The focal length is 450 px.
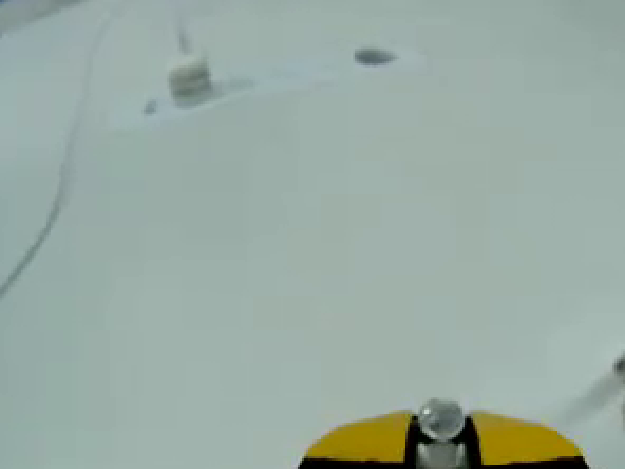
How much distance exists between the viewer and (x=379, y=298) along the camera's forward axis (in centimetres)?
21.5

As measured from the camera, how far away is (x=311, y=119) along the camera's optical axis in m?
0.33

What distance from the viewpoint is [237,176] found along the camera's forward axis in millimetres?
292

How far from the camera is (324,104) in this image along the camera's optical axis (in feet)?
1.13

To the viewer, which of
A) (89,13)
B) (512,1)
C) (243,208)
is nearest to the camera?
(243,208)

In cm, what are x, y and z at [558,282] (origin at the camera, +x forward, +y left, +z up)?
(20.5, -12.5, -2.6)

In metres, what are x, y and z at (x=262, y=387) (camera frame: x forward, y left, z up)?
(0.191, 0.024, -0.067)

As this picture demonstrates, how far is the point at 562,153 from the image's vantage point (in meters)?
0.28

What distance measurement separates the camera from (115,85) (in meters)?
0.42

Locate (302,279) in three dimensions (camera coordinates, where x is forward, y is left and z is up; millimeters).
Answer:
(229, 5, -23)

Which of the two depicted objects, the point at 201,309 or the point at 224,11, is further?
the point at 224,11

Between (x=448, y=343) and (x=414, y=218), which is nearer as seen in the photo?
(x=448, y=343)

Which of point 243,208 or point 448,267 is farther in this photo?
point 243,208

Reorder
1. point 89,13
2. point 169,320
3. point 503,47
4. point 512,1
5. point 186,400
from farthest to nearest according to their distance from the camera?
point 89,13
point 512,1
point 503,47
point 169,320
point 186,400

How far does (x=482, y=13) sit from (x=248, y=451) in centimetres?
52.8

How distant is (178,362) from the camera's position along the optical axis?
8.03 inches

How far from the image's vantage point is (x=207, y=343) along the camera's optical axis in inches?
8.27

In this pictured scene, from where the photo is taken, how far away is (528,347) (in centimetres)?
18.3

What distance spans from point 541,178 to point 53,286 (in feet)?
1.04

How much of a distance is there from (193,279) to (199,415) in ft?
0.25

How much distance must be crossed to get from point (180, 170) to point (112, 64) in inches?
10.24

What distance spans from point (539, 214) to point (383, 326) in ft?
0.39

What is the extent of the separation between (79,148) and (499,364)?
13.89 inches
